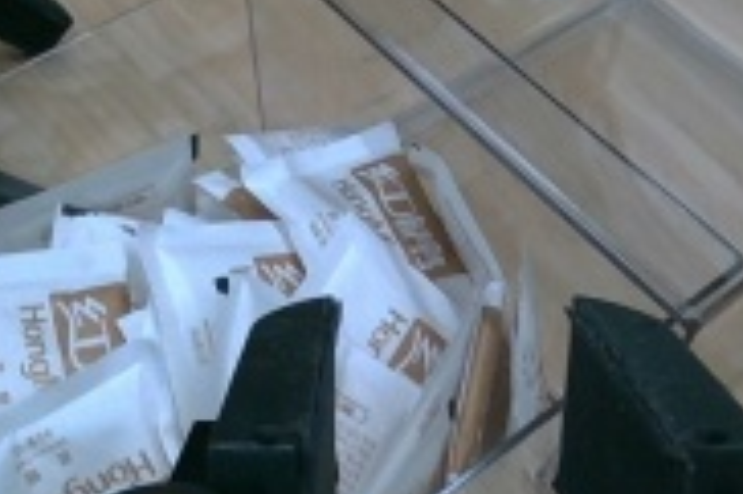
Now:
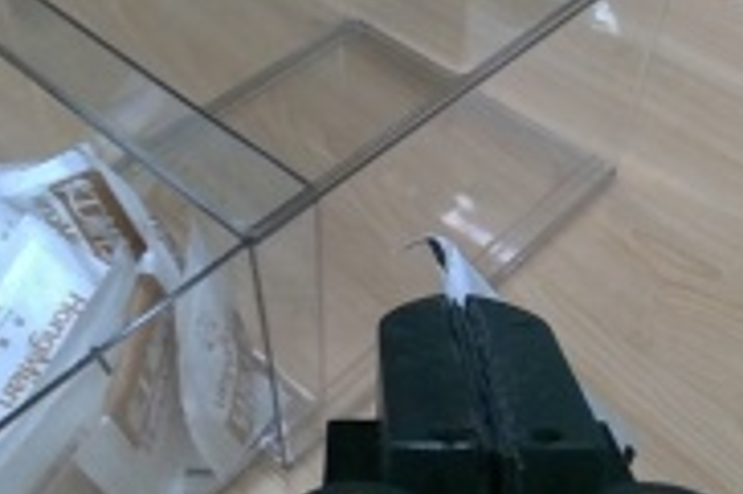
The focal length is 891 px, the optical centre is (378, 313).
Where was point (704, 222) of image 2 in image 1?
out of view
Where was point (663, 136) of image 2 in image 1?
out of view
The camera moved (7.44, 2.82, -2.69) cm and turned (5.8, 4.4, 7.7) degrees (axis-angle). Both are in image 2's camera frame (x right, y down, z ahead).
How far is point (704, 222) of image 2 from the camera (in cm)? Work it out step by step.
Same point in image 1: out of view, so can't triangulate
Depth by eye ≈ 35.0 cm
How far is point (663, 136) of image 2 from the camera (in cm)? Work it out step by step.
Same point in image 1: out of view, so can't triangulate
Depth by eye ≈ 37.9 cm
